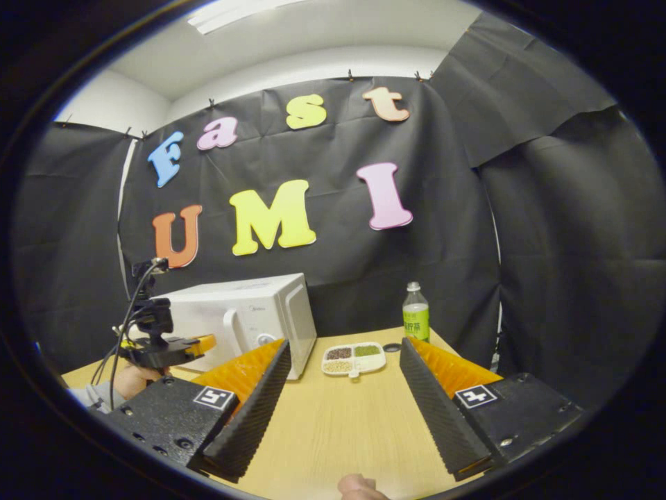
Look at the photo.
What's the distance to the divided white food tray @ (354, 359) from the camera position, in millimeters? roughly 501 mm
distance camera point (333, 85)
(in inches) roughly 34.4 in
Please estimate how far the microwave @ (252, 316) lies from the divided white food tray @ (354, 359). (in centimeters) roughly 28.3 cm
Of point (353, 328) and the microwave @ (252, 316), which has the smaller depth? the microwave @ (252, 316)
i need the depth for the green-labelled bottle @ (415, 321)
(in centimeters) roughly 46.1 cm
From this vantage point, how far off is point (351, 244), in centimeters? roughly 82.0 cm
